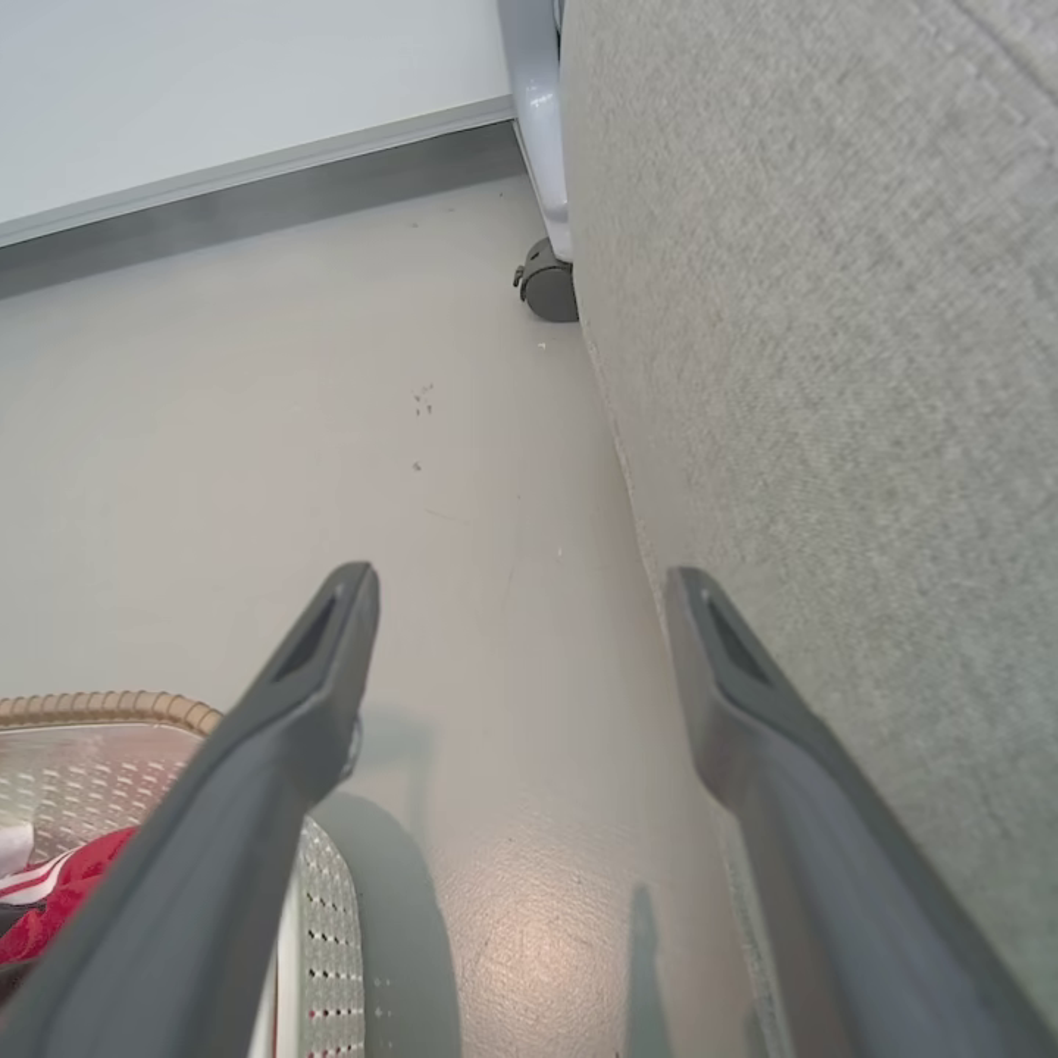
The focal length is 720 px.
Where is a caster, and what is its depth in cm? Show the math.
Location: (551, 287)
Endpoints: (537, 243), (549, 322)
Apparent size = √((549 − 537)² + (322 − 243)²) = 80 px
Physical size ≈ 5.7 cm
Depth = focal length × physical size ÷ apparent size = 720 × 5.7 ÷ 80 = 51.3 cm
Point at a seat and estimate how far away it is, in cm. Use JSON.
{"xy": [1023, 443], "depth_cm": 9.1}
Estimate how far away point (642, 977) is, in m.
0.323
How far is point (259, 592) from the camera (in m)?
0.468
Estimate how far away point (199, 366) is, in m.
0.597
